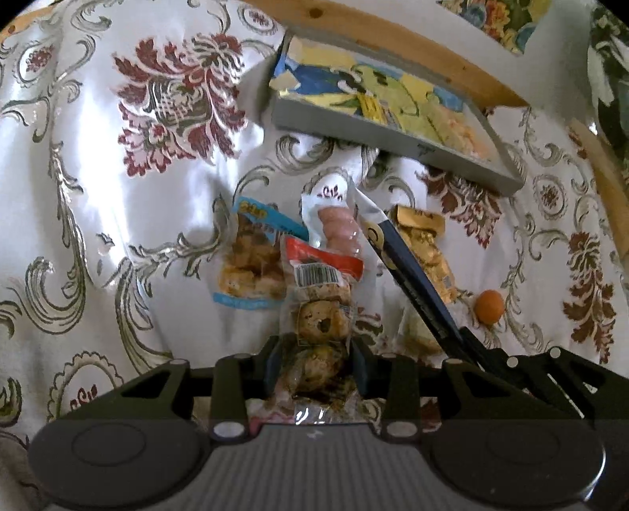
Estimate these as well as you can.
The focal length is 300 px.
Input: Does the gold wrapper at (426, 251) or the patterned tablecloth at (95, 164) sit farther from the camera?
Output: gold wrapper
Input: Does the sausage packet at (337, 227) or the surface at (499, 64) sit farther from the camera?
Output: surface at (499, 64)
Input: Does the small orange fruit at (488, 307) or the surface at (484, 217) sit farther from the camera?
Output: surface at (484, 217)
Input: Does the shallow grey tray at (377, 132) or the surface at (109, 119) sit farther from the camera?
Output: shallow grey tray at (377, 132)
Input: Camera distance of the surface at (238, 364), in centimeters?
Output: 9.3
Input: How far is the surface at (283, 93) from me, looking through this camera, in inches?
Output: 9.8
